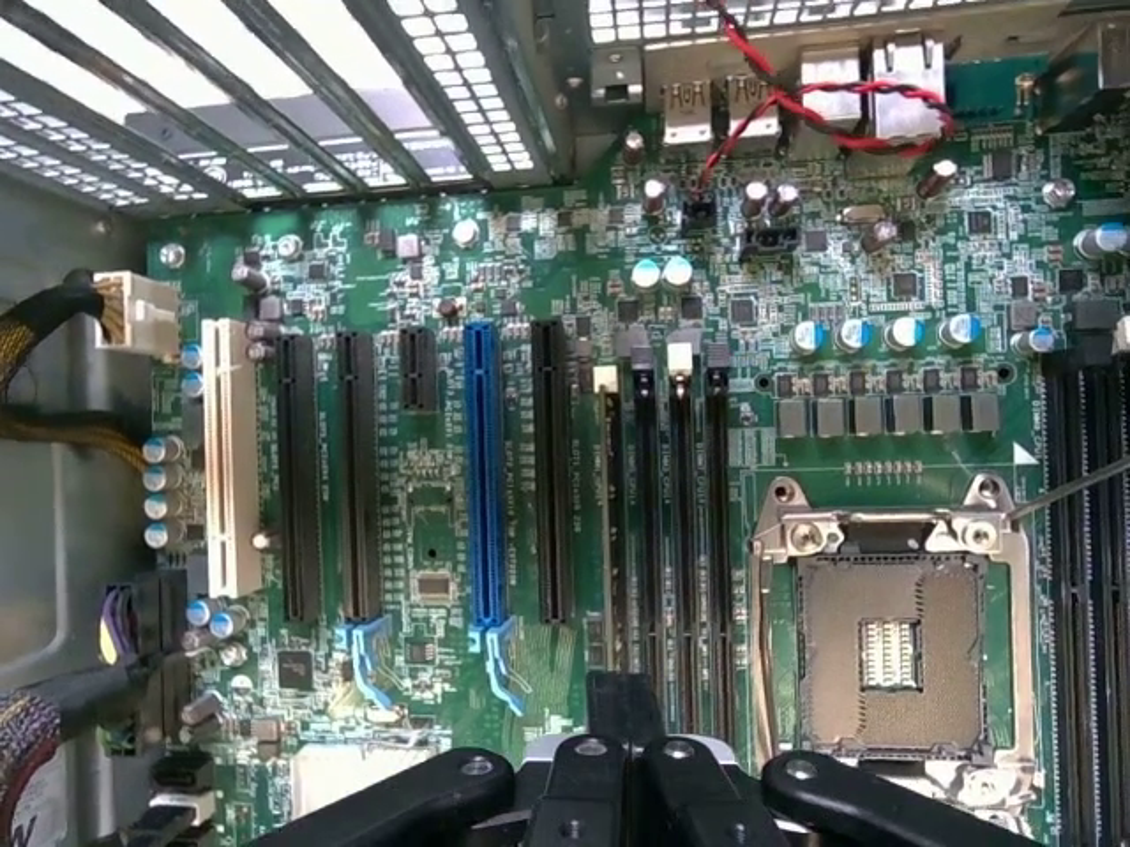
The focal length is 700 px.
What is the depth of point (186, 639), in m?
0.216
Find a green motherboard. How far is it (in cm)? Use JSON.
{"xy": [343, 687], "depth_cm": 22.2}
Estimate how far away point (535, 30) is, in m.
0.154
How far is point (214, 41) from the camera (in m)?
0.134
